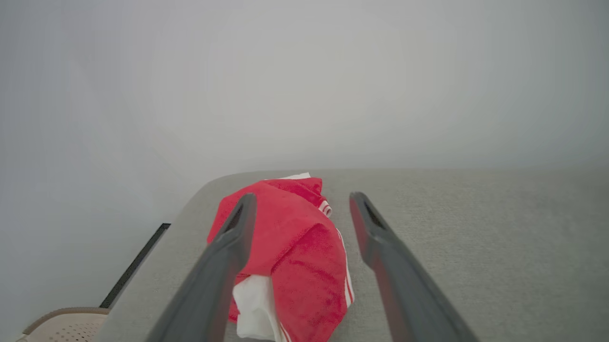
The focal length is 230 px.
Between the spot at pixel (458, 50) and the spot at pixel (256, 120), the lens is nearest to the spot at pixel (458, 50).
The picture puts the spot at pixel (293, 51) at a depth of 18.4 inches.
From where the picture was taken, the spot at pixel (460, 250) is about 10.8 inches away.
